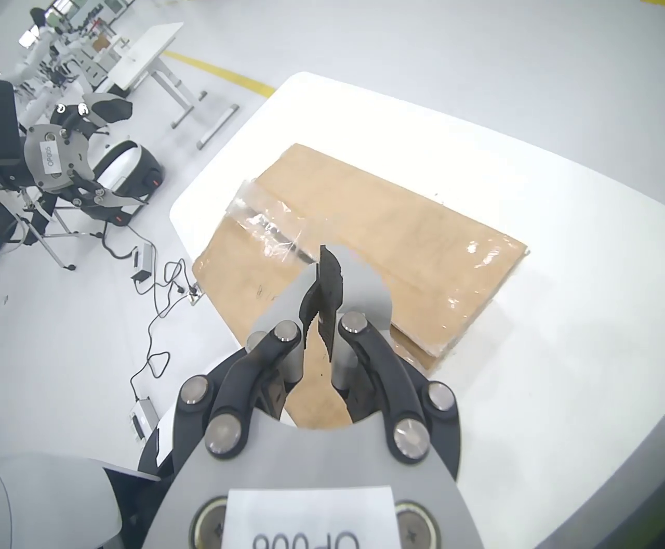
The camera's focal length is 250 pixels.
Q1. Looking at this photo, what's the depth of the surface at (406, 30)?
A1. It's roughly 1.517 meters from the lens.

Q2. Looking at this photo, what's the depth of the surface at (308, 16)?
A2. It's roughly 2.099 meters from the lens.

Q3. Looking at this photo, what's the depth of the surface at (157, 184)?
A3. It's roughly 2.062 meters from the lens.

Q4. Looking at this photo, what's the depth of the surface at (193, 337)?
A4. It's roughly 1.335 meters from the lens.

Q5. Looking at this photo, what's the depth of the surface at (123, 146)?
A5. It's roughly 1.912 meters from the lens.

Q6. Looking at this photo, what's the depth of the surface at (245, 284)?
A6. It's roughly 0.297 meters from the lens.

